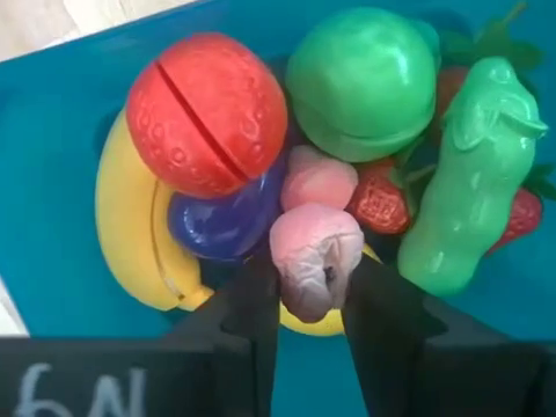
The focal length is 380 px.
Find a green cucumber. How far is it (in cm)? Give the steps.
Location: (466, 174)
Endpoints: (438, 163), (514, 196)
Apparent span = √((514 - 438)² + (196 - 163)²) = 83 px
True span ≈ 2.6 cm
Depth = focal length × true span / apparent span = 380 × 2.6 / 83 = 11.9 cm
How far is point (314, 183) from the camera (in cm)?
13.4
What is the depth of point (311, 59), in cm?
11.9
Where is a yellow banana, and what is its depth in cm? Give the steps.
Location: (131, 236)
Endpoints: (106, 142), (170, 308)
Apparent span = √((170 - 106)² + (308 - 142)²) = 178 px
True span ≈ 6.6 cm
Depth = focal length × true span / apparent span = 380 × 6.6 / 178 = 14.1 cm
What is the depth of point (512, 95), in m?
0.112
